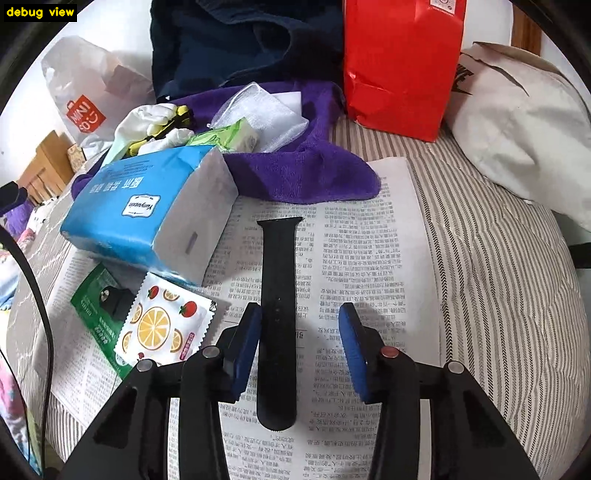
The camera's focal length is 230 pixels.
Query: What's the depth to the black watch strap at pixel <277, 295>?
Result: 13.3 centimeters
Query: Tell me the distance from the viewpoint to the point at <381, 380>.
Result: 6.8 centimeters
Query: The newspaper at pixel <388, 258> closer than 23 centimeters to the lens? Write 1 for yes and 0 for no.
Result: 1
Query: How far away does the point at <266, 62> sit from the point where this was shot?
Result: 27.0 centimeters
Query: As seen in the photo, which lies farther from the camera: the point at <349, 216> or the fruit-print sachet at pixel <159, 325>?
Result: the point at <349, 216>
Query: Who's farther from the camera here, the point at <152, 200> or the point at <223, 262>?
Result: the point at <223, 262>
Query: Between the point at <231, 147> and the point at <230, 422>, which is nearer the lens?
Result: the point at <230, 422>
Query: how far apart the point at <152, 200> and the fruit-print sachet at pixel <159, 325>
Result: 7.6 centimeters
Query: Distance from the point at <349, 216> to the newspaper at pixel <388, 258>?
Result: 4.3 centimeters
